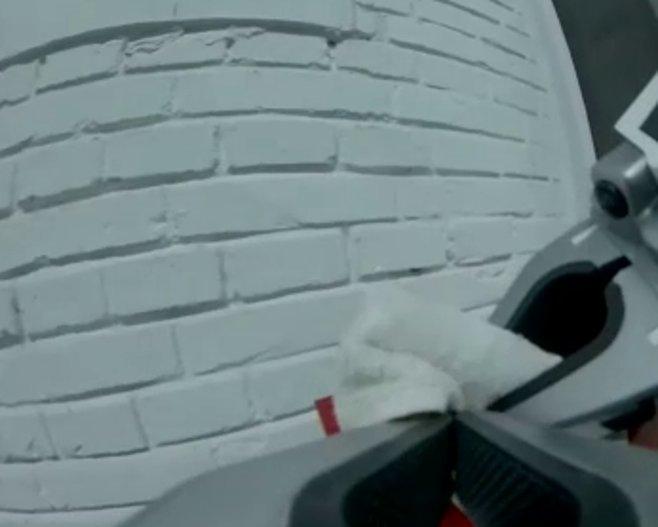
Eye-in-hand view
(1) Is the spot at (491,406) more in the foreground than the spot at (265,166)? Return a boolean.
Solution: True
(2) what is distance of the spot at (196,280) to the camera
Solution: Roughly 28.7 centimeters.
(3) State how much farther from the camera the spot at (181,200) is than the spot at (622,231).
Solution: It's 21.4 centimeters deeper.
